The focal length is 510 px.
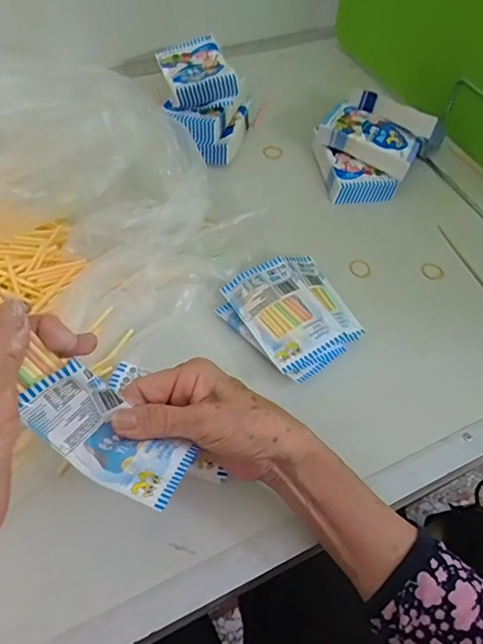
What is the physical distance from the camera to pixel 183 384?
0.328 metres

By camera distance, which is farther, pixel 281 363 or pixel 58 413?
pixel 281 363

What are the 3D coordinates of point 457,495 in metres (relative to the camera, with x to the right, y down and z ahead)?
(0.387, 0.310, 0.904)

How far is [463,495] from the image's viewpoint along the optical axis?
902 mm

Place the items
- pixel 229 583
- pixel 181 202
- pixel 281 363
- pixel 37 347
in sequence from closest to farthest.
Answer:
1. pixel 37 347
2. pixel 229 583
3. pixel 281 363
4. pixel 181 202

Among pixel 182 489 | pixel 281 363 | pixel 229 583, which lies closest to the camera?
pixel 229 583

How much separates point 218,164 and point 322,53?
0.318 meters

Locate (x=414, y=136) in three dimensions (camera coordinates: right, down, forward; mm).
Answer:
(191, -204, 582)

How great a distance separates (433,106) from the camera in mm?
701

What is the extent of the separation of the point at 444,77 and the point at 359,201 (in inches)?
8.92

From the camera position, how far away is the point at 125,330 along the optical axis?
0.449 metres

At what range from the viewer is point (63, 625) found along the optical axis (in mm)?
320

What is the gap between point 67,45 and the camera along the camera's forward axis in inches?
30.59

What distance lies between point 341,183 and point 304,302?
0.570 ft

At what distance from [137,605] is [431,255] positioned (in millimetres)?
410

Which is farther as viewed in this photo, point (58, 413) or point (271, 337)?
point (271, 337)

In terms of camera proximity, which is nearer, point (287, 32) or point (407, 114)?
point (407, 114)

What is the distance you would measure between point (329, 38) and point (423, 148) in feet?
0.935

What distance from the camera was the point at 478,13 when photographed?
538 millimetres

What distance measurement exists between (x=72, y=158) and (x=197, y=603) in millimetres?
356

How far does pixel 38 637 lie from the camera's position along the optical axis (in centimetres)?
31.6

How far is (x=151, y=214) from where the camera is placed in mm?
460

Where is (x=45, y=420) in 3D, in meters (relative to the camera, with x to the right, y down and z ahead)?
(-0.110, 0.056, 0.287)
